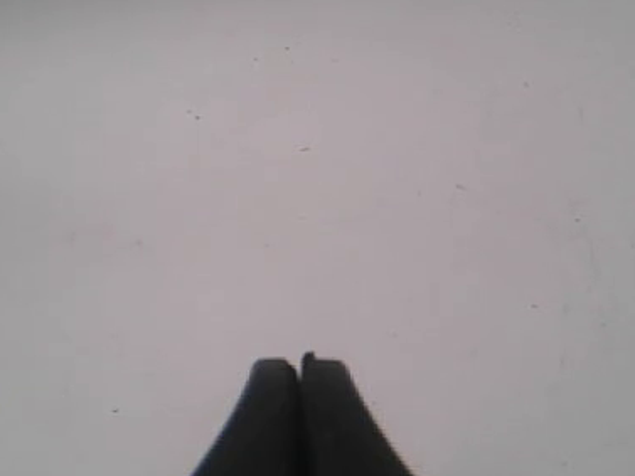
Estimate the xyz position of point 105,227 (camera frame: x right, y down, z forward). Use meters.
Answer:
(-0.085, -0.004, 0.329)

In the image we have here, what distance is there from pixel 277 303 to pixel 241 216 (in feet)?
0.162

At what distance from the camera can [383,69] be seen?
41.2 cm

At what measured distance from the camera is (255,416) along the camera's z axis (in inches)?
3.86

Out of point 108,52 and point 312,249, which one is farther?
point 108,52

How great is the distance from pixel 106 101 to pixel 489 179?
0.182 metres

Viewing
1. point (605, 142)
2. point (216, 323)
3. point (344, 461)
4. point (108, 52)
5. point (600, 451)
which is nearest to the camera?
point (344, 461)

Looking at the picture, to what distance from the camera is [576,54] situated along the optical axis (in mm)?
422

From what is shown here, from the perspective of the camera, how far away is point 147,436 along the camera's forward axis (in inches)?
10.34

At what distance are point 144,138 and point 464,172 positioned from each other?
0.143m

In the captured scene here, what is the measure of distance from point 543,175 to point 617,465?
13.5 cm

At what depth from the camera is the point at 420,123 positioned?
1.245ft

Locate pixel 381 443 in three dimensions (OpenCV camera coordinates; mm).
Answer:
(7, 23, 94)

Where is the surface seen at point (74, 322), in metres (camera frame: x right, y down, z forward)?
(-0.086, 0.030, 0.295)

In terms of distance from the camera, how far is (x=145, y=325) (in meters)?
0.294

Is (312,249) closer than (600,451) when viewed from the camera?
No

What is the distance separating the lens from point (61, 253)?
0.319 m

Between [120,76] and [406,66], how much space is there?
14.3 cm

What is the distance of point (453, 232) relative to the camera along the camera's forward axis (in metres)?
0.328

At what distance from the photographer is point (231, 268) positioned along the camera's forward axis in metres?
0.314

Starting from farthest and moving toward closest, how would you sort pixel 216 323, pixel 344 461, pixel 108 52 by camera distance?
pixel 108 52, pixel 216 323, pixel 344 461

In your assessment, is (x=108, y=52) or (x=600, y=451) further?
(x=108, y=52)

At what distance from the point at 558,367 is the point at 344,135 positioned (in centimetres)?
14.4
